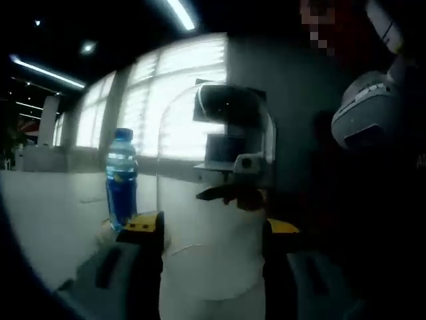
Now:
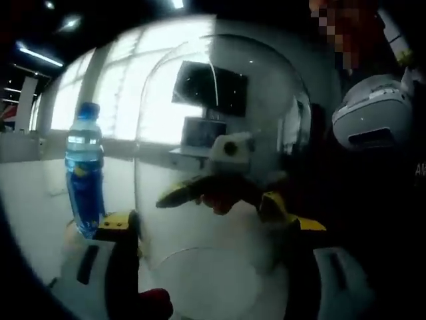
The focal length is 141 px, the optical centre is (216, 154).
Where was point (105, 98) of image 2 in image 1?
[130, 118]
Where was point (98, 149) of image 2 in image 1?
[133, 163]
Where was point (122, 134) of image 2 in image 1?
[148, 151]
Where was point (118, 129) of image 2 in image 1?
[144, 146]
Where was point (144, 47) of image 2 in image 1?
[162, 69]
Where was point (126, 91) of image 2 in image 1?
[150, 111]
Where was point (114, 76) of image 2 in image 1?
[137, 97]
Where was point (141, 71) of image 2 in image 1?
[163, 92]
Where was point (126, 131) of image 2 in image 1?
[151, 149]
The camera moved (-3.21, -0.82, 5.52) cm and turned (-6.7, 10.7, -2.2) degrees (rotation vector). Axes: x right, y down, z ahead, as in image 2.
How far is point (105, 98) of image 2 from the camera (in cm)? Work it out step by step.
In image 1: (130, 118)
Lens distortion: too large to triangulate
Depth by eye ≈ 142.4 cm
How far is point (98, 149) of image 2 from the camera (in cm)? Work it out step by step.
In image 1: (133, 163)
Lens distortion: too large to triangulate
Depth by eye ≈ 13.8 cm
